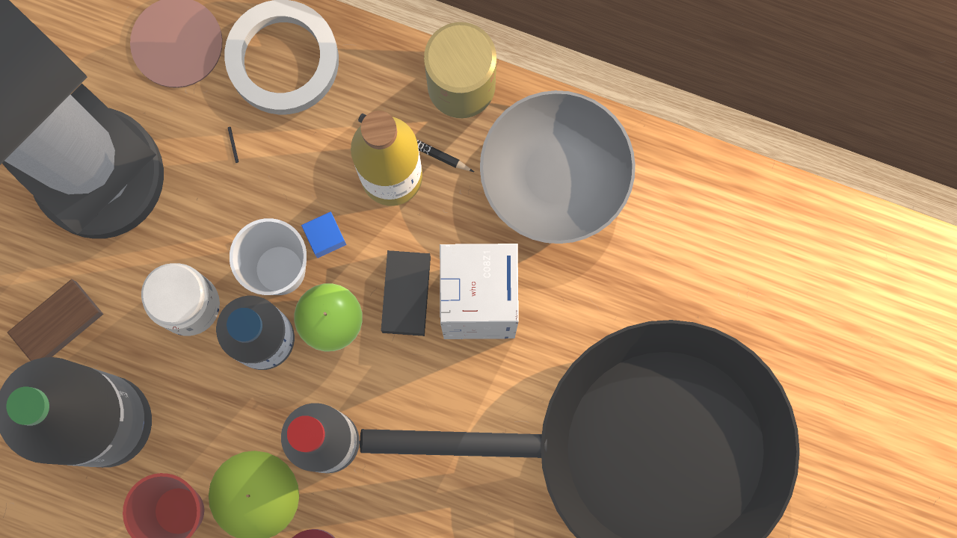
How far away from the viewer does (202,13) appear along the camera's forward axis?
1.79 m

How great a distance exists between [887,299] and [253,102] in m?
0.64

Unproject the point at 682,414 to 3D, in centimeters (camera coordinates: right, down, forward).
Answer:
(19.4, 13.8, 173.8)

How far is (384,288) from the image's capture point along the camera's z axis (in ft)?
5.68

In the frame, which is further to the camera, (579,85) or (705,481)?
(579,85)

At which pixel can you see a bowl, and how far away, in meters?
(557, 167), 1.767 meters

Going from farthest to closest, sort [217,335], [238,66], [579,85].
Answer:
[579,85] > [238,66] > [217,335]

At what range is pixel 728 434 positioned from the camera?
5.696 ft

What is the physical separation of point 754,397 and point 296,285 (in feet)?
1.46

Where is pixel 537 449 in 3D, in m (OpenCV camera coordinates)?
(0.055, 0.167, 1.694)

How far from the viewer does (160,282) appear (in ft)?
5.44

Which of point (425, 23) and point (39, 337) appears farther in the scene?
point (425, 23)

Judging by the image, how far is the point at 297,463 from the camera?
5.225 ft

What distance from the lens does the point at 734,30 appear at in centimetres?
231.7

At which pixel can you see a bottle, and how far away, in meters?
[72,415], 1.479 meters

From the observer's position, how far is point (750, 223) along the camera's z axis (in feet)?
5.79

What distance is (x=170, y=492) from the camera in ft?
5.67

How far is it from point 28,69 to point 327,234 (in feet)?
1.96

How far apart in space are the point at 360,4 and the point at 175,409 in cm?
111.2
